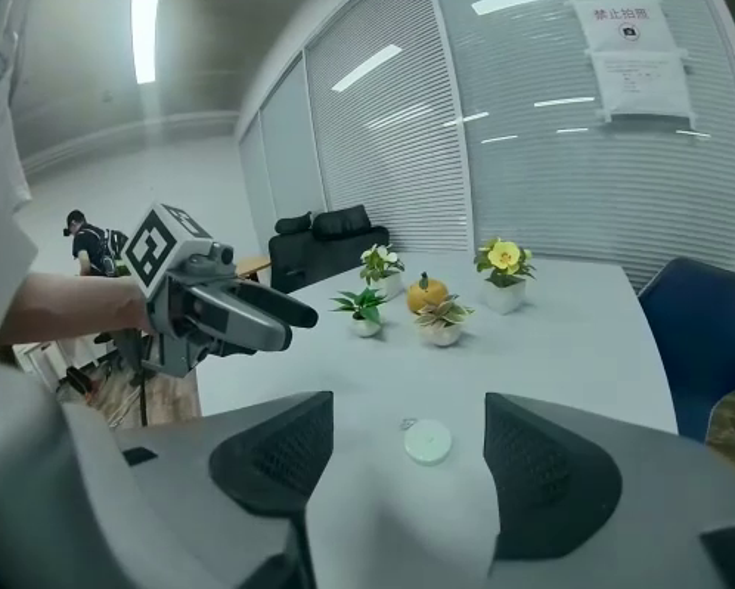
The z-distance from the camera to the spot at (310, 127) is 1431 mm.
From where the picture was taken, the spot at (428, 254) is about 1024 mm away.
The segment joining the spot at (473, 107) and the spot at (353, 102) has a length of 758 mm.
The depth of the spot at (505, 297) is 388 mm.
The camera sees the spot at (543, 335) at a depth of 314 mm.
Checking the spot at (329, 188) against the spot at (353, 102), the farther from the camera turns out to be the spot at (329, 188).
